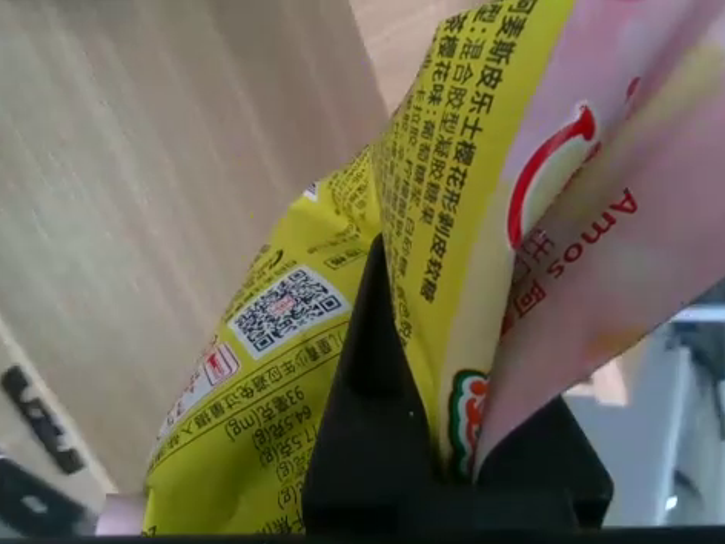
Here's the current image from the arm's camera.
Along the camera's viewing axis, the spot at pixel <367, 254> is 119 millimetres out.
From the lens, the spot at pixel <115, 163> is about 385 millimetres away.
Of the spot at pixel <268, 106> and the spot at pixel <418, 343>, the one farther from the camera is the spot at pixel <268, 106>.
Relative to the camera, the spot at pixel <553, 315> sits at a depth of 63 millimetres.
